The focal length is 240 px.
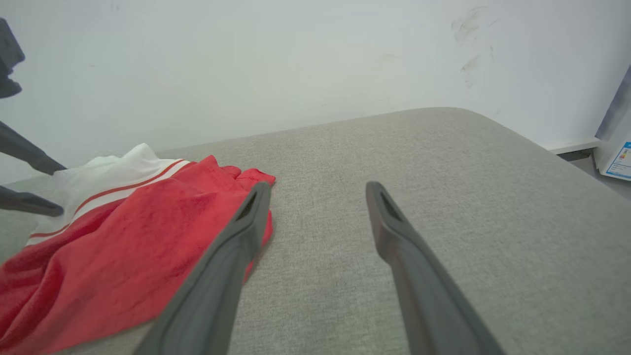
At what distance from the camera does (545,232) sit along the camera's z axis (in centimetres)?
19.8

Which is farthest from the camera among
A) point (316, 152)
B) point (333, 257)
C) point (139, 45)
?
point (139, 45)

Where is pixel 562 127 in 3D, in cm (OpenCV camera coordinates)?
(75.1, -14.6, 69.4)

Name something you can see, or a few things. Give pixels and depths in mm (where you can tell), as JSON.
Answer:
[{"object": "white box", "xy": [616, 158]}, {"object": "garment", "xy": [123, 236], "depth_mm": 172}, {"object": "pale wall", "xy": [296, 59], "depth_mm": 527}]

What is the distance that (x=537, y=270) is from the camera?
0.173 meters

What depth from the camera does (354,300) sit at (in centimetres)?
17.3

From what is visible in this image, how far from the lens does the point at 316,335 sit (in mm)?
158

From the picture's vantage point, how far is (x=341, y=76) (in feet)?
1.828

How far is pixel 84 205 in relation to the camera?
195mm

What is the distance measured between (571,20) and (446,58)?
0.318 m

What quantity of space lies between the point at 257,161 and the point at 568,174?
375 mm

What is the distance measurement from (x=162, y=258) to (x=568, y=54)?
0.936 metres

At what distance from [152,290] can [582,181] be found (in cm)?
42.0

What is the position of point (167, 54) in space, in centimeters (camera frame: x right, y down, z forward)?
(-31.1, -25.6, 49.9)

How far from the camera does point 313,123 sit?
2.002ft

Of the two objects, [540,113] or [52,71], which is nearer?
[52,71]

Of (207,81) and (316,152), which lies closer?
(316,152)

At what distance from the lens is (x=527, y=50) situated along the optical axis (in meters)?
0.561
